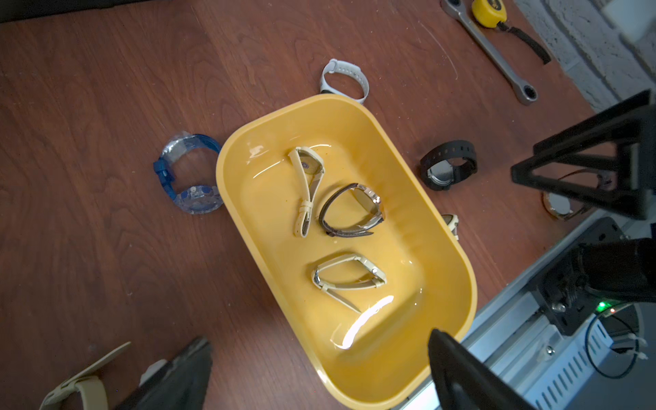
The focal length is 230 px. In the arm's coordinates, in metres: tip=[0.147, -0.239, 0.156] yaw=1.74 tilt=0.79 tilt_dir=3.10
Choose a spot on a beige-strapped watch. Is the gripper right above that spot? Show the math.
Beige-strapped watch: at (306, 161)
Spot straight below the gripper: (293, 307)
Gap right in the image ≈ 0.007 m
Gap up in the image ≈ 0.145 m
Image right, in the arm's axes = (cos(yaw), sin(yaw)) = (cos(1.74), sin(1.74)) = (-0.168, 0.986)
Image up, in the arm's axes = (-sin(yaw), cos(yaw)) = (-0.986, -0.168)
Move = gap right × image right + gap up × image up = 0.007 × (-0.168, 0.986) + 0.145 × (-0.986, -0.168) = (-0.144, -0.017) m
New position = tip + move = (0.147, -0.239) + (-0.144, -0.017) = (0.003, -0.256) m
Distance to move = √((-0.144)² + (-0.017)²) = 0.145 m
Lined up (within 0.02 m)? 0.145 ≥ 0.02, so no
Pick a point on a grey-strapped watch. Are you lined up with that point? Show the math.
Grey-strapped watch: at (367, 198)
Spot straight below the gripper: (293, 307)
Gap right in the image ≈ 0.077 m
Gap up in the image ≈ 0.109 m
Image right, in the arm's axes = (cos(yaw), sin(yaw)) = (cos(1.74), sin(1.74)) = (-0.168, 0.986)
Image up, in the arm's axes = (-sin(yaw), cos(yaw)) = (-0.986, -0.168)
Move = gap right × image right + gap up × image up = 0.077 × (-0.168, 0.986) + 0.109 × (-0.986, -0.168) = (-0.120, 0.058) m
New position = tip + move = (0.147, -0.239) + (-0.120, 0.058) = (0.027, -0.181) m
Distance to move = √((-0.120)² + 0.058²) = 0.133 m
Lined up (within 0.02 m)? 0.133 ≥ 0.02, so no
